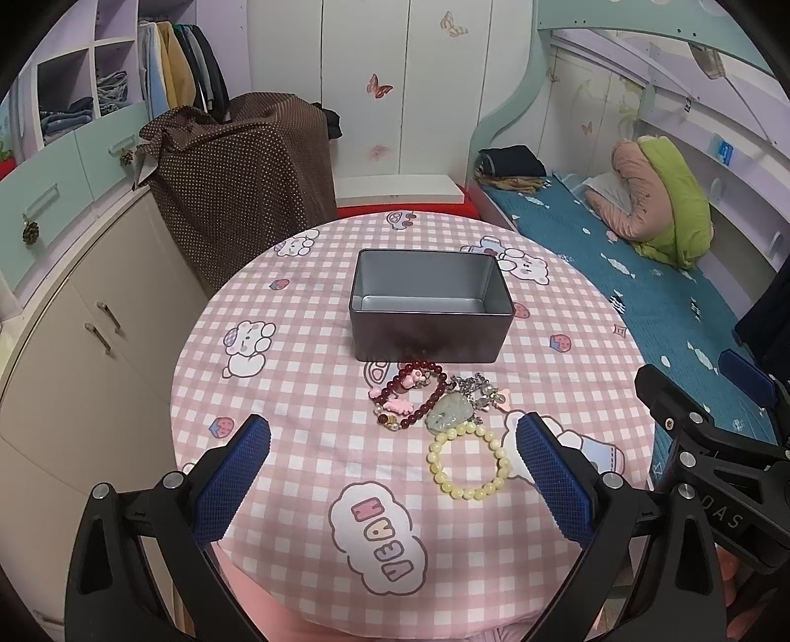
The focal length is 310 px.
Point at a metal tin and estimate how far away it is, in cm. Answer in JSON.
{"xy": [464, 319], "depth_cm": 25.5}
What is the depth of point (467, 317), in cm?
25.3
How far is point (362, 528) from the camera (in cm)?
19.5
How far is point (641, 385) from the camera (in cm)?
11.1
